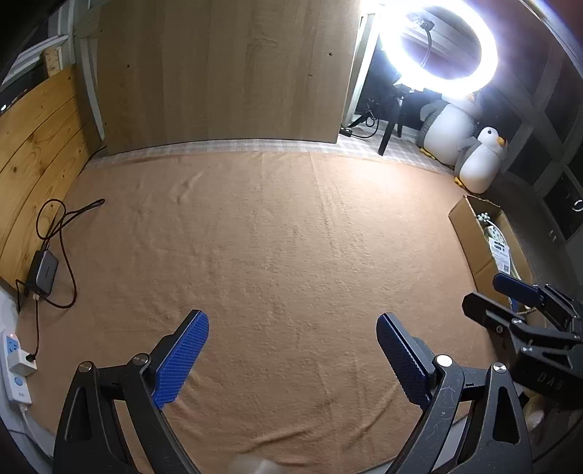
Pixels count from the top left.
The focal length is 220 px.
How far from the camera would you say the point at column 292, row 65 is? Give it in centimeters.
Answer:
32.8 centimeters.
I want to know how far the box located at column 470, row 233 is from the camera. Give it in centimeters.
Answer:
32.6 centimeters.
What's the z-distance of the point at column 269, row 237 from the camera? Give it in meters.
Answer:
0.303 meters.
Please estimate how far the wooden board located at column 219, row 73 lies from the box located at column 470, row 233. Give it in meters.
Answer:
0.567 meters.
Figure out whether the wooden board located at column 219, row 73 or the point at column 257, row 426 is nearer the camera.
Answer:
The point at column 257, row 426.
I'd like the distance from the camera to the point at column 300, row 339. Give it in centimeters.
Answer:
23.4 centimeters.
